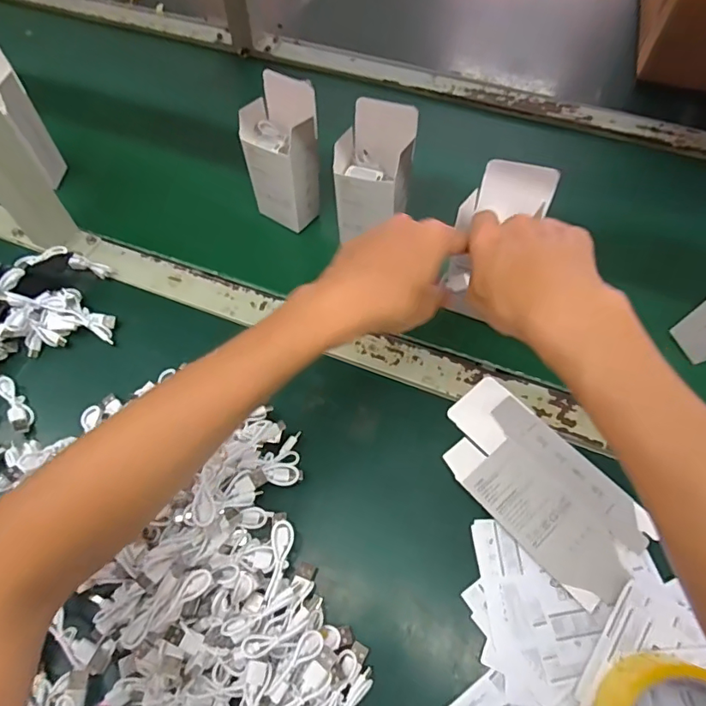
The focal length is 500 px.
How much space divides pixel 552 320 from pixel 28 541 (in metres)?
0.306

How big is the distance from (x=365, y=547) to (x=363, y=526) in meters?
0.017

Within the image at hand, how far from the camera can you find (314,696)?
33.8 cm

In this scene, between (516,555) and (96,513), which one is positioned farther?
(516,555)

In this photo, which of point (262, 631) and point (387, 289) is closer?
point (387, 289)

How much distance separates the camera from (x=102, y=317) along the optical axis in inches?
19.76

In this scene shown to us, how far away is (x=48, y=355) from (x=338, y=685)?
0.396 meters

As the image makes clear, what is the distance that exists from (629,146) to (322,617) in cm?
67.0

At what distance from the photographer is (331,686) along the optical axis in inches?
13.53

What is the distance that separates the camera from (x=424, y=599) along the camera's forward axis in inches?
15.24

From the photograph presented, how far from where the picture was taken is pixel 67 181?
2.077ft

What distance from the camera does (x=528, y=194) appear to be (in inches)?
16.77

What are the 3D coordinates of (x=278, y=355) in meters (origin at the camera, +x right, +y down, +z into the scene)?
(-0.044, 0.001, 0.296)

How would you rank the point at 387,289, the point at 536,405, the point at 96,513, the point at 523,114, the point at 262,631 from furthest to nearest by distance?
1. the point at 523,114
2. the point at 536,405
3. the point at 262,631
4. the point at 387,289
5. the point at 96,513

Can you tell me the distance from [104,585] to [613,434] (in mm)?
376

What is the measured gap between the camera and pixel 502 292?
13.42 inches

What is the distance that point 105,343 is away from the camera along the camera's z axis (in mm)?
492

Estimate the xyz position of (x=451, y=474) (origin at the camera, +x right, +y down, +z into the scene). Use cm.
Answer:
(8.5, 10.4, 42.7)

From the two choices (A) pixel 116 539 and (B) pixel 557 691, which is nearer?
(A) pixel 116 539

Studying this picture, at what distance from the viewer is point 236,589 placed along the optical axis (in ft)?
1.196

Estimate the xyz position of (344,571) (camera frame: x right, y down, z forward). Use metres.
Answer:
(-0.007, 0.176, 0.399)

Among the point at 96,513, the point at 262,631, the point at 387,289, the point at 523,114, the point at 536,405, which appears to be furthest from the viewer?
the point at 523,114

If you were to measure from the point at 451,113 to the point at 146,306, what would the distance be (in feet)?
1.643
